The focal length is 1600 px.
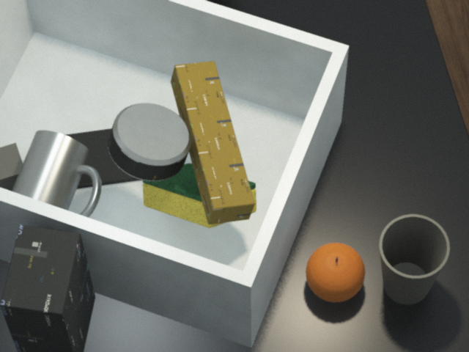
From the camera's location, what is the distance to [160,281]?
1672 millimetres

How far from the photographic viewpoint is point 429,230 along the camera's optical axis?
5.635 feet

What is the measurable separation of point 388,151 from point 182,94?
27.9 cm

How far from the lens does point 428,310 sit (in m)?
1.76

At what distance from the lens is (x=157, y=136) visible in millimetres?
1679

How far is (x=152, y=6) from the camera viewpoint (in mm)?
1774

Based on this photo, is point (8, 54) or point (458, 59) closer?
point (8, 54)

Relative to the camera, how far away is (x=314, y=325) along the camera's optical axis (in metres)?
1.76

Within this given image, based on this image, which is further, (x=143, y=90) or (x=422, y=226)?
(x=143, y=90)

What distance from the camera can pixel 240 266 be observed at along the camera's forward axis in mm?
1787

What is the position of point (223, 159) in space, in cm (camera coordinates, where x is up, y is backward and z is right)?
(1.7, -167.9, -1.2)

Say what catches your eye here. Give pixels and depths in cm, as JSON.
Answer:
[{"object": "mug", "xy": [56, 171], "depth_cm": 175.4}, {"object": "cup", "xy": [412, 257], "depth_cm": 177.4}]

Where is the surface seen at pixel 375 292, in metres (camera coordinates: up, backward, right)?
(-0.130, -1.774, 0.157)

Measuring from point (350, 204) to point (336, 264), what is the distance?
119 mm

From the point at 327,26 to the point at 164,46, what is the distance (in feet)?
0.71

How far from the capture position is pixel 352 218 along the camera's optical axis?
181.5 cm

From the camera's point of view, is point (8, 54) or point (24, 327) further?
point (8, 54)

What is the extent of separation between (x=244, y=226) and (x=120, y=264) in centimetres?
19.1
